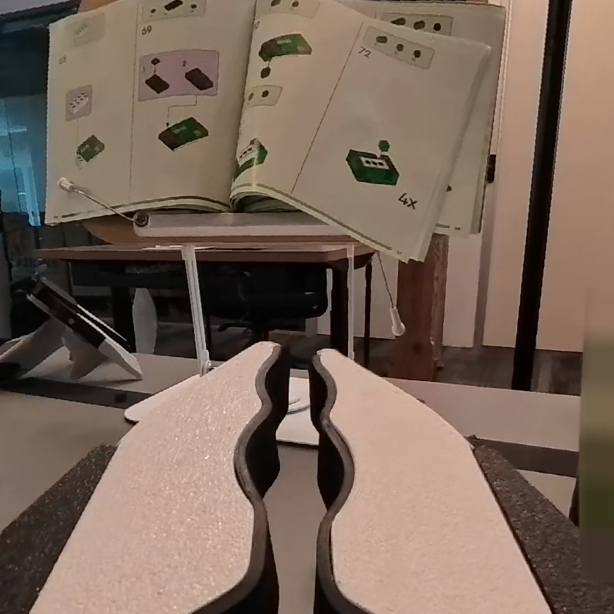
Can you estimate how far the spot at (363, 36) is from the open instruction book seen at (266, 114) in cm? Round it. Leave out the unit. 10
Let me know the depth of the spot at (346, 321). (in cm) Round it. Leave out the unit. 216
how far away is the spot at (528, 401) from the spot at (500, 266)
(in cm) Round it. Leave out the unit. 341
